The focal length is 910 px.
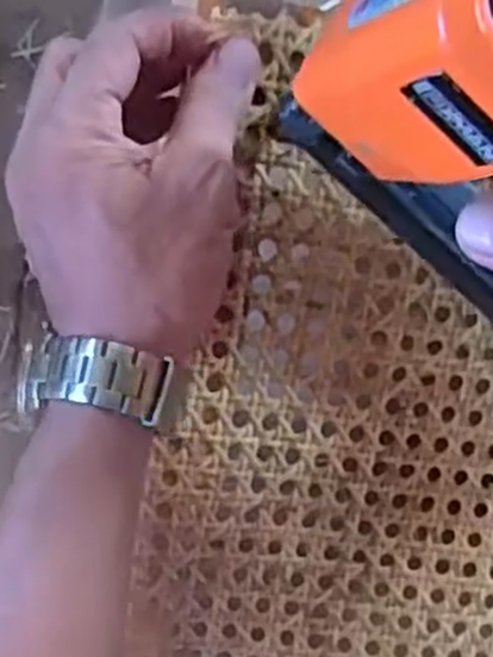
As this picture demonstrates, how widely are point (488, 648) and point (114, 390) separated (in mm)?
233

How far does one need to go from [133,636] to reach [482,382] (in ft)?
0.625

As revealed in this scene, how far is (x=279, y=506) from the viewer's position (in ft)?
1.302

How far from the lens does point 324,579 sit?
0.405 m

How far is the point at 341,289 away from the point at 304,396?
0.153 ft

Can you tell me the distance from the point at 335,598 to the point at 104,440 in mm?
161

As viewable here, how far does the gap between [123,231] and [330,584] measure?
0.633ft

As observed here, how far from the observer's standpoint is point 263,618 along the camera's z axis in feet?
1.315

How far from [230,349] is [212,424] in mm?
32

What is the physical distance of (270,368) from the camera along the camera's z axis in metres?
0.387

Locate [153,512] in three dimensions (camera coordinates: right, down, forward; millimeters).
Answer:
(-40, 78, 378)

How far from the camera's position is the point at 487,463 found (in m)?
0.417

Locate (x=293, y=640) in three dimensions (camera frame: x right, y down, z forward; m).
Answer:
(0.022, 0.143, 0.402)

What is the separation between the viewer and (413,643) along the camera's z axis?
411 millimetres

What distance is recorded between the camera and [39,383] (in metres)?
0.322

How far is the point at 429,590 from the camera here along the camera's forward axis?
0.413 meters

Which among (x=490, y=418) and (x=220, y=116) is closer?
(x=220, y=116)

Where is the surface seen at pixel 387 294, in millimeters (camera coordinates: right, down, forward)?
(58, -12, 395)

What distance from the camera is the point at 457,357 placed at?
0.408m
